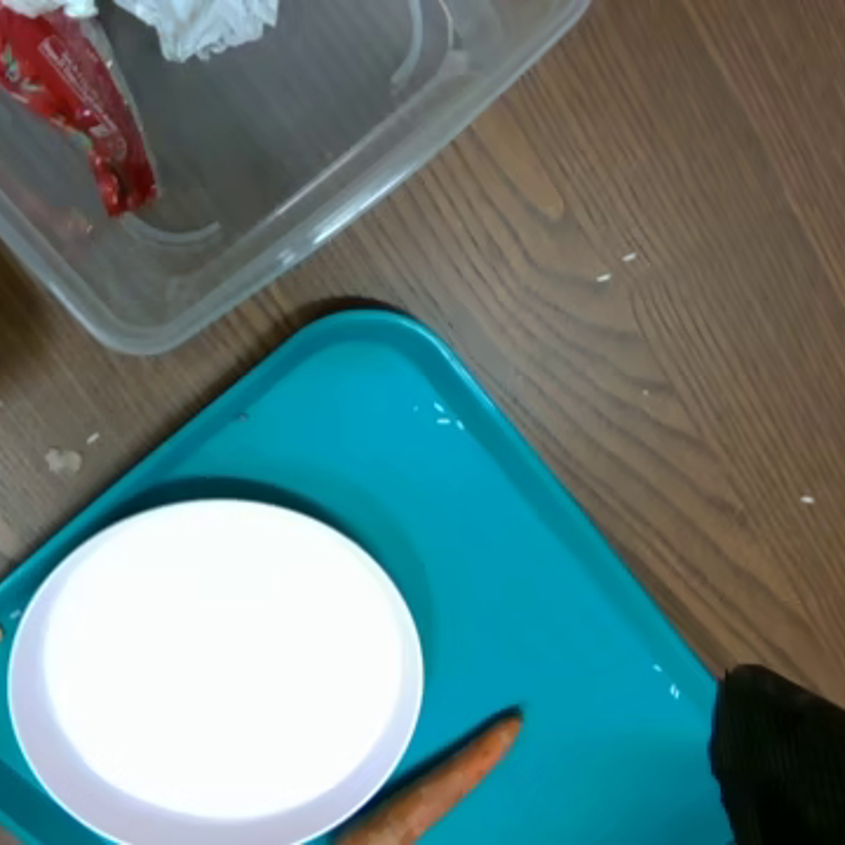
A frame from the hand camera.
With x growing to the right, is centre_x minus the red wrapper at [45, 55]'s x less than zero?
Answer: no
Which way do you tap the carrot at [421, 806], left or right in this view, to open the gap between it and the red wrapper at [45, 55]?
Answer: right
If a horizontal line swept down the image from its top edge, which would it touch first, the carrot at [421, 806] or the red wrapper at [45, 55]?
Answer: the red wrapper
